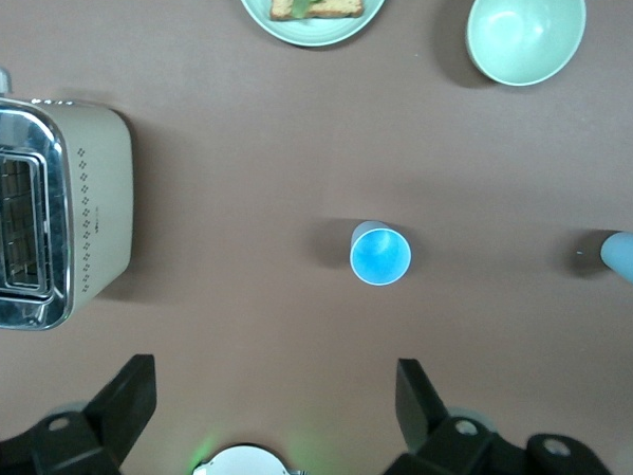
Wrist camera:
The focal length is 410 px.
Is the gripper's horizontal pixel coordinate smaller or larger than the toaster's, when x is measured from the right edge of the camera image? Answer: Smaller.
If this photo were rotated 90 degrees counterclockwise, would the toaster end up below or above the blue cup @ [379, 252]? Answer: Below.
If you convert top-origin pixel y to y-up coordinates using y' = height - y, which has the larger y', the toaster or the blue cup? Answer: The toaster.
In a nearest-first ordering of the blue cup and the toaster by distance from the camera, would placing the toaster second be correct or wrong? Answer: Wrong.
